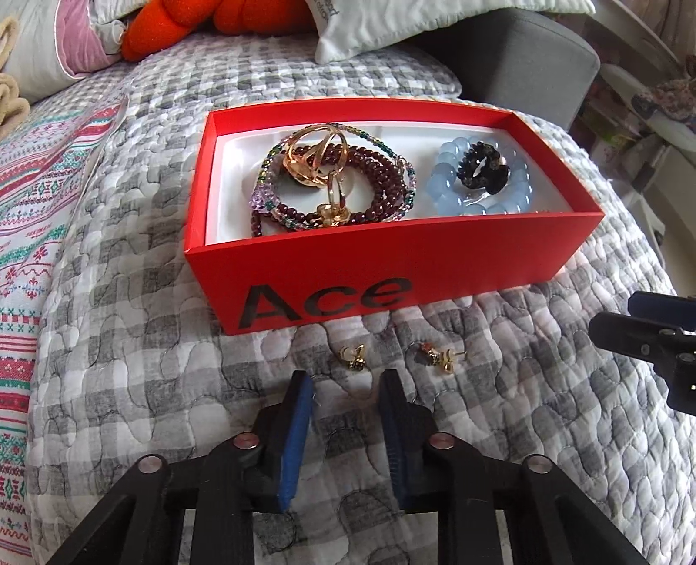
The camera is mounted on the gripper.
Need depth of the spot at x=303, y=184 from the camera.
5.2 in
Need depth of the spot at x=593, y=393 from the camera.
5.0 in
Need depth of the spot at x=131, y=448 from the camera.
3.8 in
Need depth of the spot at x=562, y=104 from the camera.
12.9 in
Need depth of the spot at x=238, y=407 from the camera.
4.5 in
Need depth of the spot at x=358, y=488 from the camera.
4.0 in
